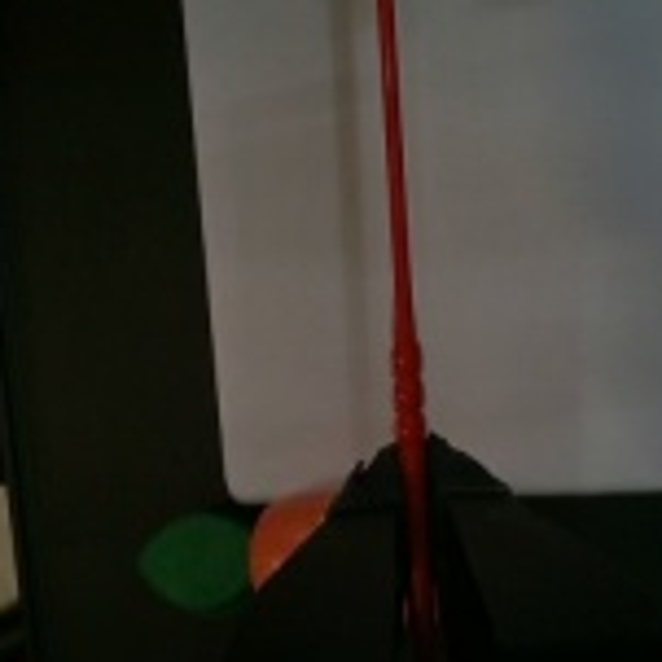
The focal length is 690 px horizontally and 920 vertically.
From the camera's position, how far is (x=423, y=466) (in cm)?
11.8

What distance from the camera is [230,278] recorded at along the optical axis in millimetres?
279

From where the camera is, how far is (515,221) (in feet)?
0.775

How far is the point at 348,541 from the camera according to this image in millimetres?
97

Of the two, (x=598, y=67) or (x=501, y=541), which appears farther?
(x=598, y=67)

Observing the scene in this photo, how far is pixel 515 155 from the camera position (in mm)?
236

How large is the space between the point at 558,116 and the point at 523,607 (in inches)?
7.04

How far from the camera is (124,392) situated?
0.985 feet

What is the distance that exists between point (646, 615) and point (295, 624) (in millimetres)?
41

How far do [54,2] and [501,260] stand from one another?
0.693 ft

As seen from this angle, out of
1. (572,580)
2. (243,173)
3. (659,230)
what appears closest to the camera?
(572,580)

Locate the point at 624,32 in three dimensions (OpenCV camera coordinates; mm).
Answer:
(96, -73, 222)

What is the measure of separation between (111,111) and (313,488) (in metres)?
0.147

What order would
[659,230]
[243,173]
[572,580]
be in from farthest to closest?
[243,173]
[659,230]
[572,580]

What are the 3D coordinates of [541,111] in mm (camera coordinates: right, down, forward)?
(72, -56, 233)

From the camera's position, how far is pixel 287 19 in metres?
0.269

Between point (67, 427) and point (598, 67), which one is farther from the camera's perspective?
point (67, 427)

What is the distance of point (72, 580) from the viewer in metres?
0.315

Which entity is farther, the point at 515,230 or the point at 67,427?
the point at 67,427

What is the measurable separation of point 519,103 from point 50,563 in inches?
9.98

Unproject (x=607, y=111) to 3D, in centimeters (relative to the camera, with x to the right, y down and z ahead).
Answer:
(9.1, -5.4, 22.5)

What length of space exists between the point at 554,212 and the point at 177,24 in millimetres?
161

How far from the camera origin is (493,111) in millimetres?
239
